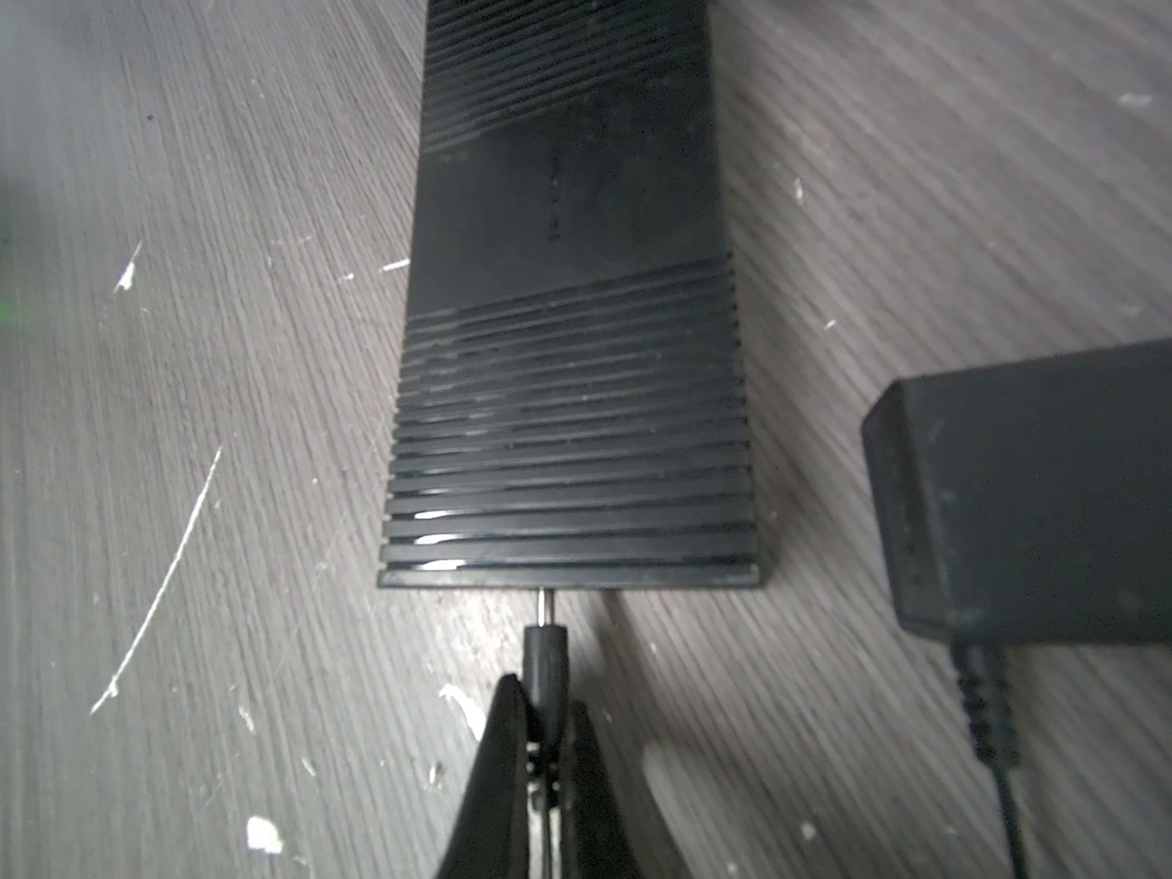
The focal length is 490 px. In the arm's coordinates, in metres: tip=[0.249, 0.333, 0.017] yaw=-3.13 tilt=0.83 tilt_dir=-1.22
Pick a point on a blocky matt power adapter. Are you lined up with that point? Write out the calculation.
Blocky matt power adapter: at (1096, 486)
Going straight down, the gripper lands at: (563, 724)
Gap right in the picture ≈ 0.078 m
Gap up in the picture ≈ 0.033 m
Picture right, in the arm's axes = (cos(yaw), sin(yaw)) = (cos(-3.13), sin(-3.13)) = (-1.000, -0.012)
Picture up, in the arm's axes = (-sin(yaw), cos(yaw)) = (0.012, -1.000)
Move = gap right × picture right + gap up × picture up = 0.078 × (-1.000, -0.012) + 0.033 × (0.012, -1.000) = (-0.078, -0.034) m
New position = tip + move = (0.249, 0.333) + (-0.078, -0.034) = (0.171, 0.299) m
Length of the move = √((-0.078)² + (-0.034)²) = 0.085 m
Lined up (within 0.02 m)? 0.085 ≥ 0.02, so no
